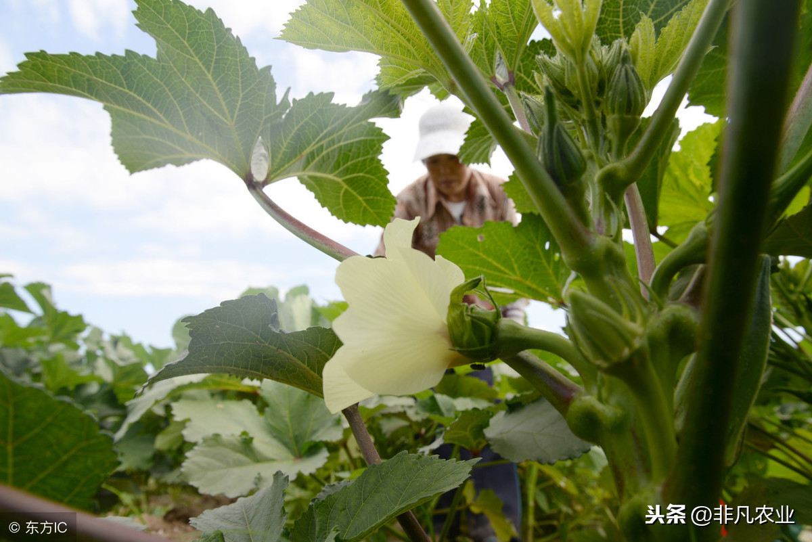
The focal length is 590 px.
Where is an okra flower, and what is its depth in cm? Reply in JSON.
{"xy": [392, 322], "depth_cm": 24.2}
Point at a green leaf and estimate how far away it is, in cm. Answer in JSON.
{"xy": [253, 346], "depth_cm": 33.6}
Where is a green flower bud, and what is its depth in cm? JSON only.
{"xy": [624, 101], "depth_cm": 26.7}
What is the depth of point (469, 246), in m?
0.502
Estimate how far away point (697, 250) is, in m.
0.232
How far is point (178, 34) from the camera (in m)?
0.391
